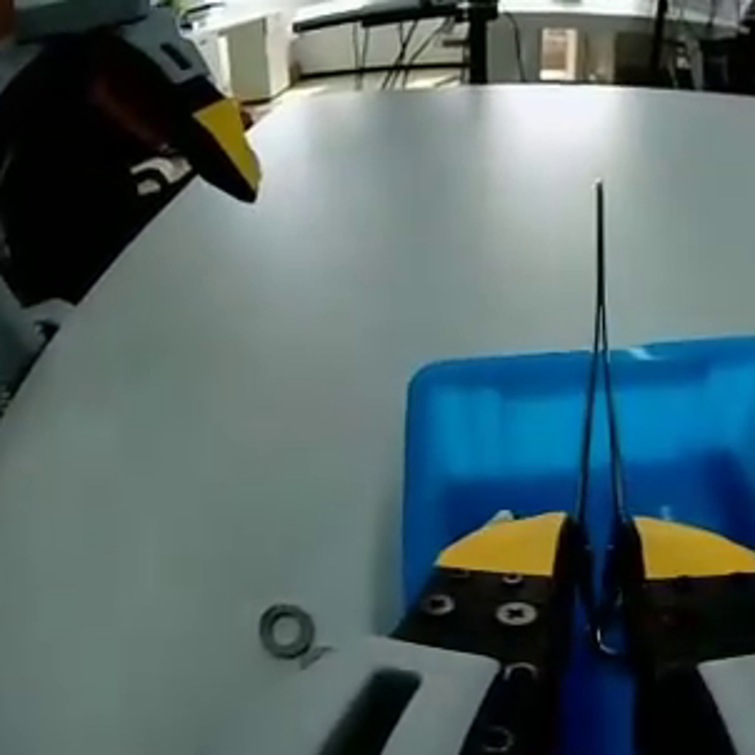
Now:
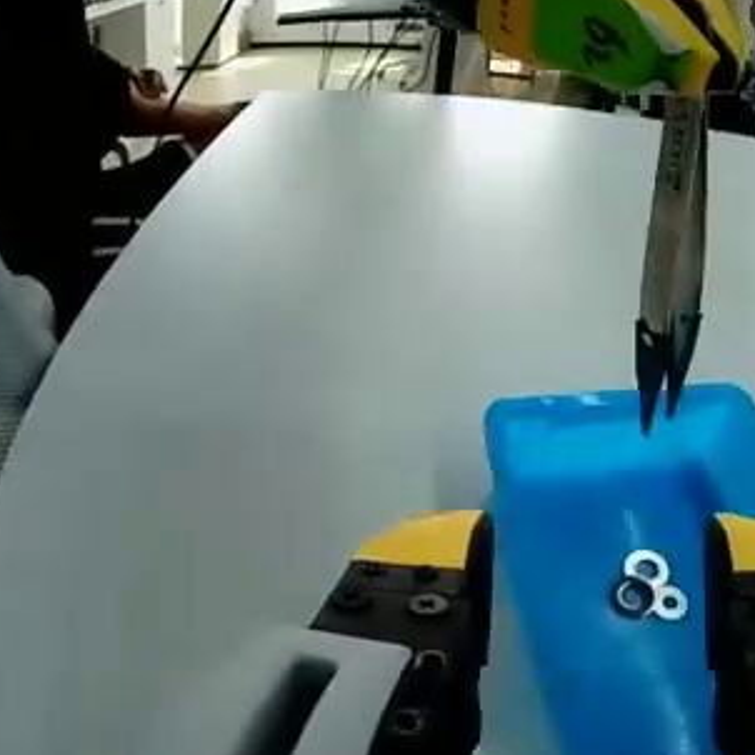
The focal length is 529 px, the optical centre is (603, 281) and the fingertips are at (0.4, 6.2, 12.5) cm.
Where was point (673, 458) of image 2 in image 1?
[697, 436]
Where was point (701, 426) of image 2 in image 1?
[730, 390]
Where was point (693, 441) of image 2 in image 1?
[721, 412]
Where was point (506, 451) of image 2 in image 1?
[434, 425]
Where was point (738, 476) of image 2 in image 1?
out of view
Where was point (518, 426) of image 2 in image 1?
[454, 396]
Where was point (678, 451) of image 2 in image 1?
[702, 426]
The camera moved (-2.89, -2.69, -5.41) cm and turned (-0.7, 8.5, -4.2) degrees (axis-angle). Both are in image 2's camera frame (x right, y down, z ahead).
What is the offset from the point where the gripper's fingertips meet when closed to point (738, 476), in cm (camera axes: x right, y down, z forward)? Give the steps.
In image 1: out of view, so can't triangulate
Depth by eye ~ 23.1 cm
Right of the camera ~ 6.4 cm
Down from the camera ~ 9.2 cm
From the fingertips = (right, down, depth) - fingertips = (6.4, 9.2, 23.1) - (0.4, 6.2, 12.5) = (6.0, 3.0, 10.6) cm
If I closed now, would that point be between the fingertips? no
